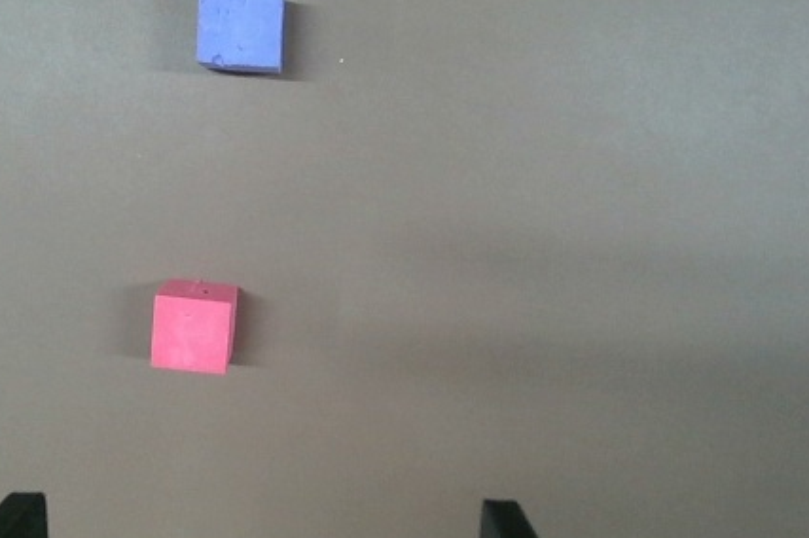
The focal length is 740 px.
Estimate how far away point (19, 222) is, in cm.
61.7
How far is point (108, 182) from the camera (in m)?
0.612
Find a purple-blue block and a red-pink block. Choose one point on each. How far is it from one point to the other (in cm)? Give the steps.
Purple-blue block: pixel (239, 33), depth ≈ 53.7 cm
Red-pink block: pixel (194, 311), depth ≈ 57.4 cm
Difference across the image ≈ 21.0 cm
Depth difference = 57.4 - 53.7 = 3.7 cm
Distance = sqrt(difference across the image^2 + depth difference^2) = sqrt(21.0^2 + 3.7^2) = 21.3 cm
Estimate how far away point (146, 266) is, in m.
0.625
